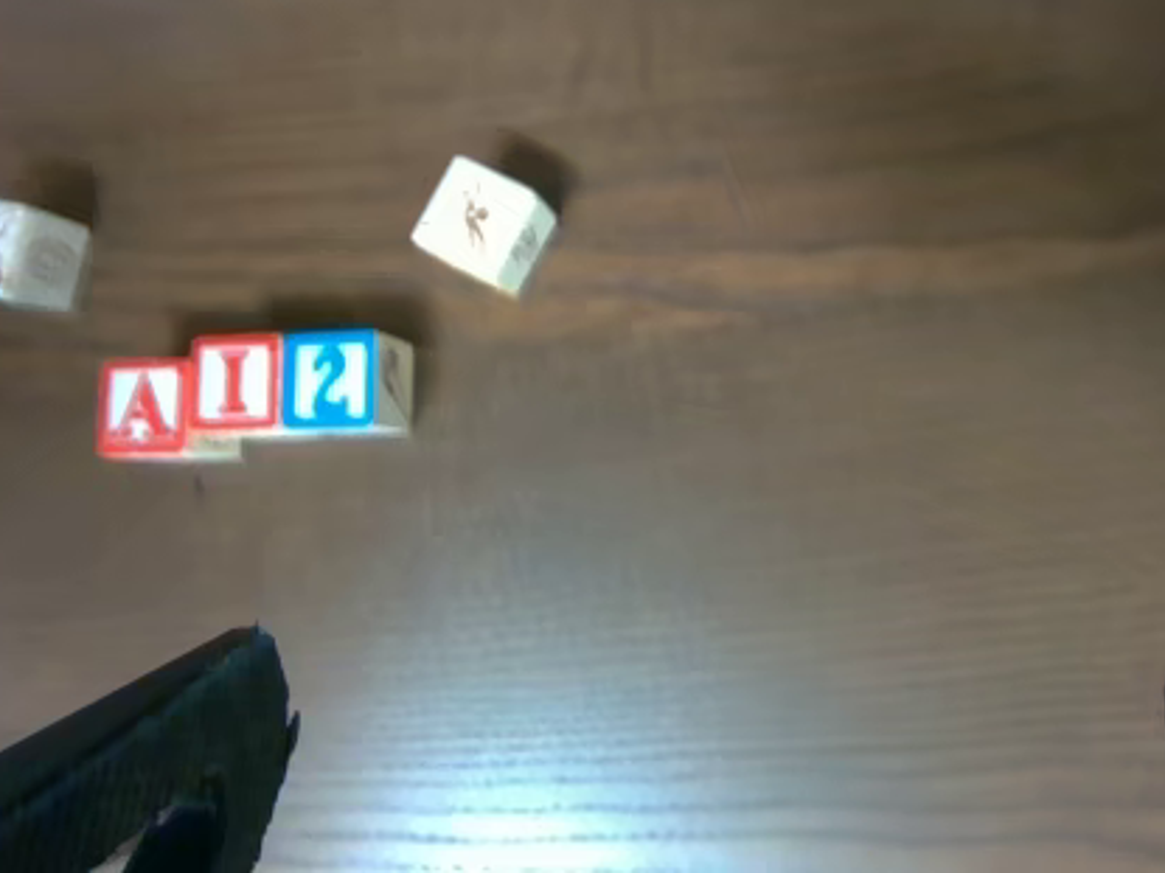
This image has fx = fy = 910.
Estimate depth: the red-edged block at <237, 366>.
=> About 280 millimeters.
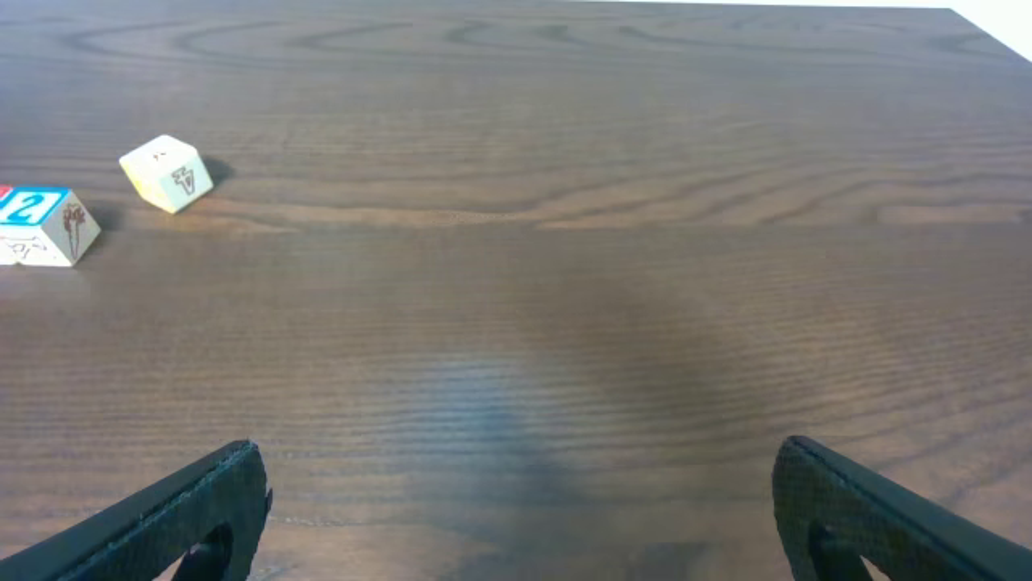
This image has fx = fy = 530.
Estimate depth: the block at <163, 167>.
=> About 295 millimeters.
